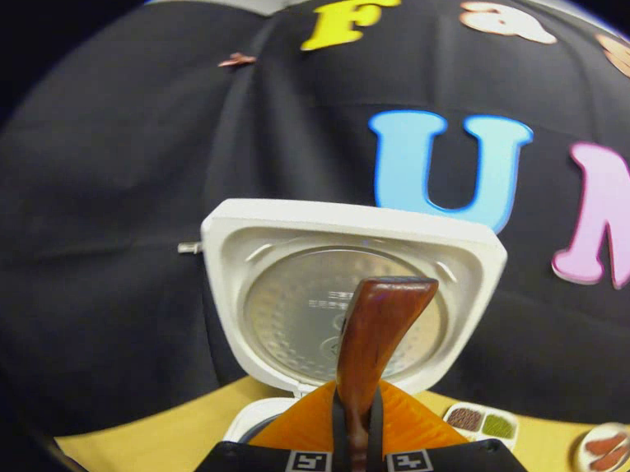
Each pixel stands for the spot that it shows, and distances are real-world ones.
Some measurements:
[INFO] pixel (491, 252) distance from pixel (523, 377): 0.530 m
[INFO] pixel (259, 103) distance from pixel (243, 93): 0.077 m
[INFO] pixel (348, 190) distance from pixel (274, 96): 0.351 m
[INFO] pixel (274, 96) depth value: 0.589 m
[INFO] camera depth of pixel (348, 190): 0.564 m
[INFO] pixel (243, 93) z distance from camera: 0.613 m
[INFO] depth at pixel (491, 252): 0.152 m
